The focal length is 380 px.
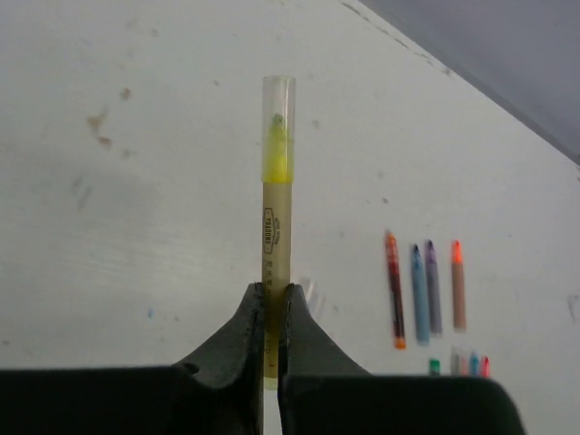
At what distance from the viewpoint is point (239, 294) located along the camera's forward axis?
0.290 m

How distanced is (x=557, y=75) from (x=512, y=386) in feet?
1.377

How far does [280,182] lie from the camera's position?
13.6cm

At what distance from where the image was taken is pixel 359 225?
36.4 cm

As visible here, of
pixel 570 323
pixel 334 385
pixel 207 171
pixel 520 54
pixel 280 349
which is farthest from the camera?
pixel 570 323

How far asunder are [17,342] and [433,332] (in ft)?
1.188

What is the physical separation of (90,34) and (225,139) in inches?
4.39

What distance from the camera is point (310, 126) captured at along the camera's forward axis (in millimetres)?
348

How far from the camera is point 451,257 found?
0.435 m

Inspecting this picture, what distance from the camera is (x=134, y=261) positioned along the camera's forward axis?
0.254m

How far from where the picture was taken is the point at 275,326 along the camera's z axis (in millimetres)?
99

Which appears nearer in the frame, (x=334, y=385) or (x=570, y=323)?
(x=334, y=385)

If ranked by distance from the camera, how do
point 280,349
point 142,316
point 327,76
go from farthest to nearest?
point 327,76
point 142,316
point 280,349

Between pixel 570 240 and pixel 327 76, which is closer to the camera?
pixel 327 76

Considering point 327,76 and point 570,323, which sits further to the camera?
point 570,323

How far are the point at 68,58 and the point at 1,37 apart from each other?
34 millimetres

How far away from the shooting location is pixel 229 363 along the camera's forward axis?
7.5cm

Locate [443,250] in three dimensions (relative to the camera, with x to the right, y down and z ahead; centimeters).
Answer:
(17.8, 3.8, 43.0)

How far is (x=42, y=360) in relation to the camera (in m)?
0.220

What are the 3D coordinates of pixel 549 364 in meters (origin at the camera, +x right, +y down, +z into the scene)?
(0.378, 0.214, 0.528)

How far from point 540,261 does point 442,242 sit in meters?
0.236

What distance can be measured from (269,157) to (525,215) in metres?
0.538

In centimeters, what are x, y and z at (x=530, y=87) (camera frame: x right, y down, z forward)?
(34.4, -18.6, 53.1)
